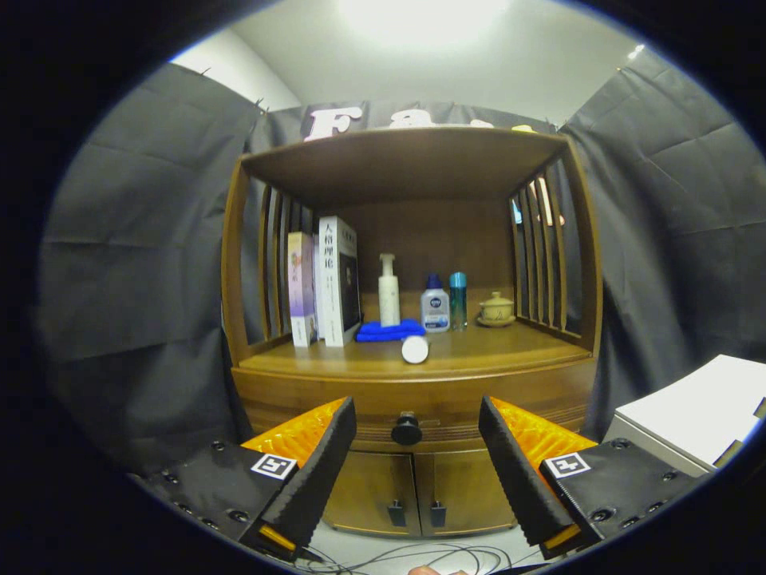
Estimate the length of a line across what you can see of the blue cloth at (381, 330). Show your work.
Physical size: about 12.9 cm
Endpoints: (357, 333), (423, 327)
Size in the image = sqrt((423 - 357)^2 + (333 - 327)^2) = 66 px
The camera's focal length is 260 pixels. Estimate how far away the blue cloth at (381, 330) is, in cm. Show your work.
Depth = focal length * physical size / size in the image = 260 * 12.9 / 66 = 50.8 cm
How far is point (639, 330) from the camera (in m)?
0.742
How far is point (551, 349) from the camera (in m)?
0.360
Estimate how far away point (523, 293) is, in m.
0.605
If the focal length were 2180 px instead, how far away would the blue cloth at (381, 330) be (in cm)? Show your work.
Depth = focal length * physical size / size in the image = 2180 * 12.9 / 66 = 426.1 cm
